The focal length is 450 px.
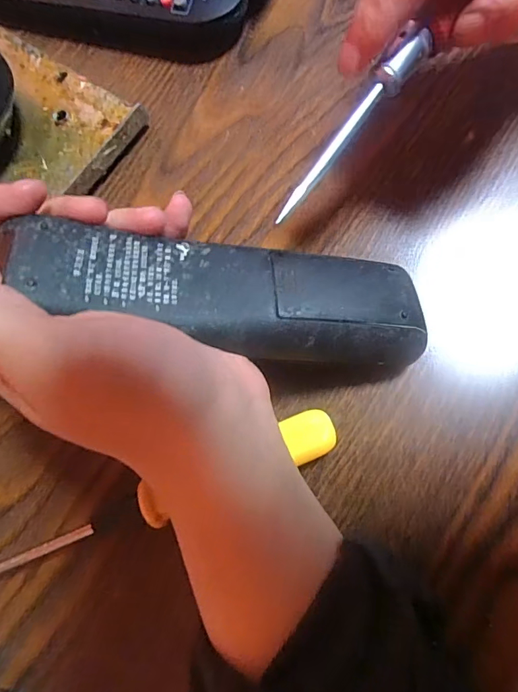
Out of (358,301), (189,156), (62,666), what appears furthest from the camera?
(189,156)

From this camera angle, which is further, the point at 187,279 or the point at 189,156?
the point at 189,156

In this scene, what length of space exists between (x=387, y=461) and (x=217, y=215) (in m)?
0.142

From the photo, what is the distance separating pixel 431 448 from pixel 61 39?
30.8 centimetres

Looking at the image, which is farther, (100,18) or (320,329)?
(100,18)

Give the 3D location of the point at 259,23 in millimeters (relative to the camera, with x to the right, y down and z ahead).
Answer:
(1, -184, 246)

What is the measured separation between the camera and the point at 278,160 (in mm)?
226

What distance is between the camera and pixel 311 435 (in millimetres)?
178

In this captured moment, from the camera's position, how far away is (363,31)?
0.129 meters

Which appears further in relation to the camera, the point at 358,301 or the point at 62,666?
the point at 62,666

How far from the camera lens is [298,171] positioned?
223mm

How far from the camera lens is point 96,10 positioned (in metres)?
0.243

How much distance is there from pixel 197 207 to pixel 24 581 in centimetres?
18.5

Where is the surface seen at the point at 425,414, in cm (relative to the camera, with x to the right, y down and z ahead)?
(7.2, 2.9, 18.9)

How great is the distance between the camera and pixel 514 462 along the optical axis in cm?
17.8

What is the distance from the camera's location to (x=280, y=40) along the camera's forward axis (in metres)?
0.241

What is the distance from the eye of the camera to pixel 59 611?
19.8 cm

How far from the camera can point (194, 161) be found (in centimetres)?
23.3

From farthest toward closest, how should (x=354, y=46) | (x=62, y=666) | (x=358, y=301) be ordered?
(x=62, y=666) → (x=358, y=301) → (x=354, y=46)

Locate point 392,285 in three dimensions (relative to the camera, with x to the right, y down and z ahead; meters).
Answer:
(0.053, -0.024, 0.172)

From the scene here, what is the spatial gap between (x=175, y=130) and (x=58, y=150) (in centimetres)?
6.4

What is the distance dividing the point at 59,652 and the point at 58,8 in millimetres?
319
